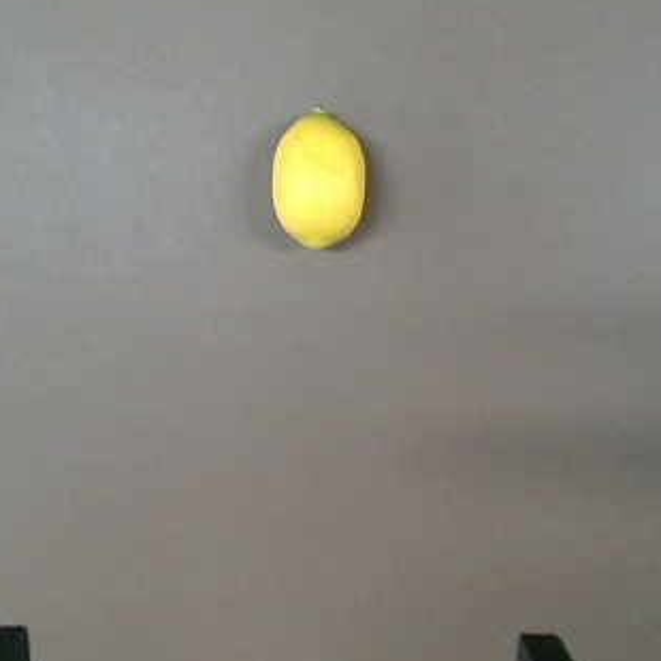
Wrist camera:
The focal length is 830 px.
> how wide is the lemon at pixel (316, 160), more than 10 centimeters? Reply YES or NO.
NO
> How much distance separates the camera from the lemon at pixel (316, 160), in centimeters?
Around 53.2 centimeters.
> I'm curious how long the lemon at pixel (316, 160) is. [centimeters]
That's around 9.4 centimeters.
